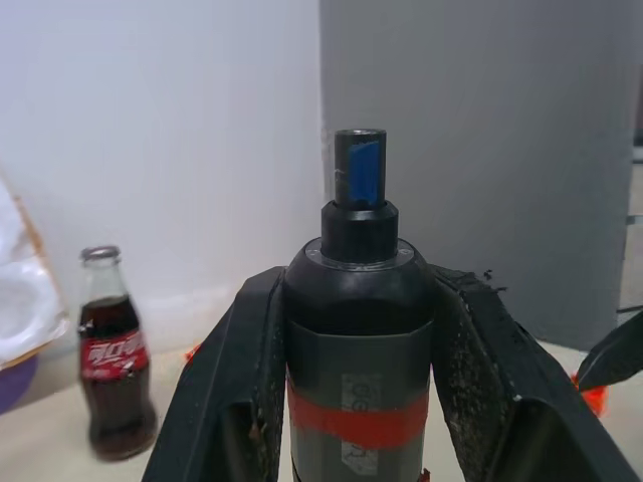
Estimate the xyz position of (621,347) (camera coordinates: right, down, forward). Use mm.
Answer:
(168, 59, 219)

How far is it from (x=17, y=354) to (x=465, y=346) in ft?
1.498

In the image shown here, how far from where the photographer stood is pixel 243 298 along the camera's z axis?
0.261ft

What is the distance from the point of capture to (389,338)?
77 millimetres

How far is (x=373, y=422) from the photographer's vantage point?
0.083 m

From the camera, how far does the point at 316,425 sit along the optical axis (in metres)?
0.087

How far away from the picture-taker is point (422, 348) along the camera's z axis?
0.082m

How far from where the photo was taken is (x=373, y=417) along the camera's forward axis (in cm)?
8.2

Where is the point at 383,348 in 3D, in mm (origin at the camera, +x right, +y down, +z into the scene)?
(12, 21, 78)

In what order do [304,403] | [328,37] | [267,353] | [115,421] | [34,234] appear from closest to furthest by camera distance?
[267,353], [304,403], [115,421], [34,234], [328,37]

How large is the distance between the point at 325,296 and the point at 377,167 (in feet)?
0.088

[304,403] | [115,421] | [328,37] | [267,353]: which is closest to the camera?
[267,353]

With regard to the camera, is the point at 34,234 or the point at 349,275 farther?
the point at 34,234

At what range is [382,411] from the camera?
0.082 m

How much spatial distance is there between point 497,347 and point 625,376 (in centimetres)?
22.5

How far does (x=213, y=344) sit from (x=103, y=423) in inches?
13.58

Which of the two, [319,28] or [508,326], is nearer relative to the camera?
[508,326]

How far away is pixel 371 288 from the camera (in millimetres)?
76

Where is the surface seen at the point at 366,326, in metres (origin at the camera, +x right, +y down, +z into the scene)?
(0.009, 0.016, 0.076)

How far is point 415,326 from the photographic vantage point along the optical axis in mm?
79

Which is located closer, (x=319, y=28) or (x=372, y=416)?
(x=372, y=416)

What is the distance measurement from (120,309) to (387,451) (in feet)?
1.029
